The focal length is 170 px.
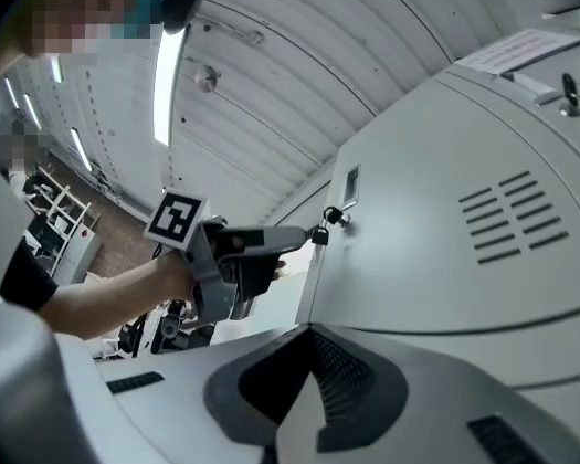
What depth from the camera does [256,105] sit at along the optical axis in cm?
134.3

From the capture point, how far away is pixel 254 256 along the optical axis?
0.667 ft

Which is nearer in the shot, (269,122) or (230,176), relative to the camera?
(269,122)

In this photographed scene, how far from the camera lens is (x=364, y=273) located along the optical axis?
0.155 meters

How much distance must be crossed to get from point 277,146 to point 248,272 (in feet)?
5.658

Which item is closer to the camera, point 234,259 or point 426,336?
point 426,336

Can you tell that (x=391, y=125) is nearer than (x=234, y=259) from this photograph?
No

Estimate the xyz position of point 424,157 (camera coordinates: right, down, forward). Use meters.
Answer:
(0.155, -0.092, 0.153)

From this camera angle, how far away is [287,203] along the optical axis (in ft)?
6.875

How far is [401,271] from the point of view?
0.393 feet

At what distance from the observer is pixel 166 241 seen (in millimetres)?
165

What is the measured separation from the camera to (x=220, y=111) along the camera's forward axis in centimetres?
145.6

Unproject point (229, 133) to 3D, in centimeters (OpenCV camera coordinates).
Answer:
(-66.9, -106.4, 165.6)

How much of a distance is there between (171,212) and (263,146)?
1.776 meters

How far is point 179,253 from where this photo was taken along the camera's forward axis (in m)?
0.181

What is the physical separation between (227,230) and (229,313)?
0.095 m

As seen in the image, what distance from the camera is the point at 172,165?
2.317m

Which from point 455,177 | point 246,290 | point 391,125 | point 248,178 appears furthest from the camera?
point 248,178

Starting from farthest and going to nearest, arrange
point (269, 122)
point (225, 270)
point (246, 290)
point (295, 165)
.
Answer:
point (295, 165) > point (269, 122) > point (246, 290) > point (225, 270)

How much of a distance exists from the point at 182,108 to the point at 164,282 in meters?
2.203

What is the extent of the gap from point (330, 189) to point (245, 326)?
4.146 feet

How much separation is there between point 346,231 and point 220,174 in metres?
2.398

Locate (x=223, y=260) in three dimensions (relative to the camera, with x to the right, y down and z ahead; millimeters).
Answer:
(-77, 32, 188)
